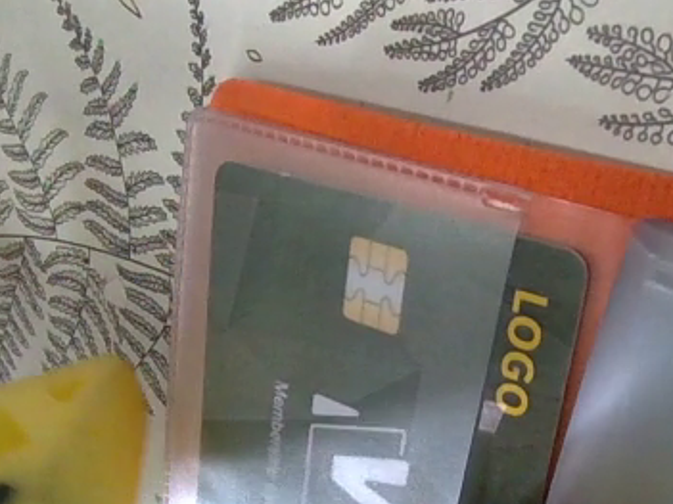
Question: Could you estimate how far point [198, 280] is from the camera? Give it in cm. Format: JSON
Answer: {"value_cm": 11.5}

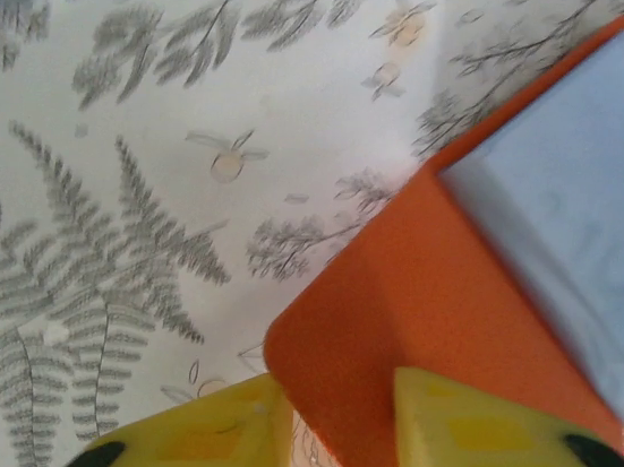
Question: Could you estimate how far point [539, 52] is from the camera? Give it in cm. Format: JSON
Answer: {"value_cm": 12.6}

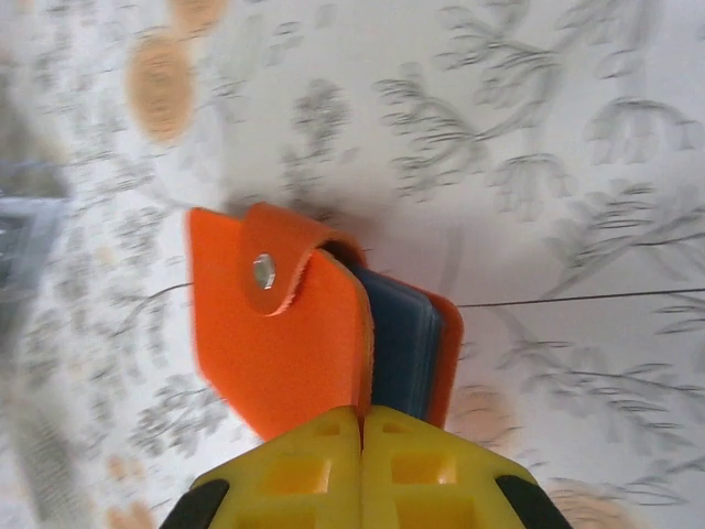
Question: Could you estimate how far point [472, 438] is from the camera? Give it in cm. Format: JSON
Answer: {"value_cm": 12.6}

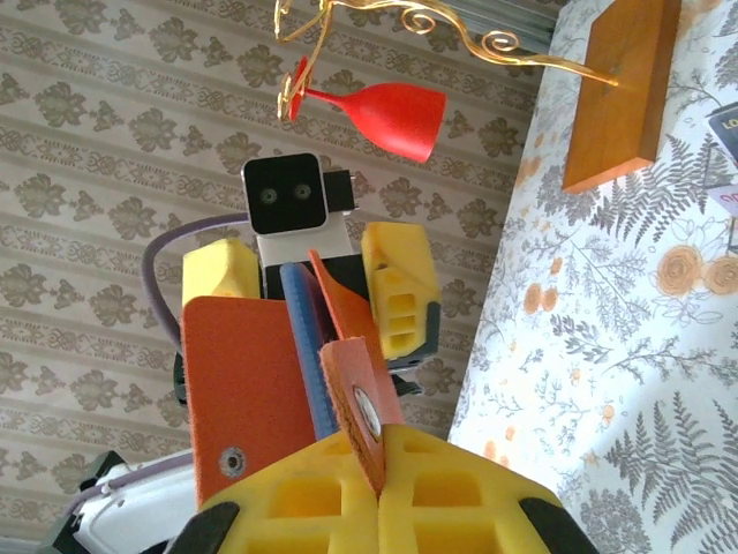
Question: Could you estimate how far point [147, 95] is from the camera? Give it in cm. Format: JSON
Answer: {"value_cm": 69.5}

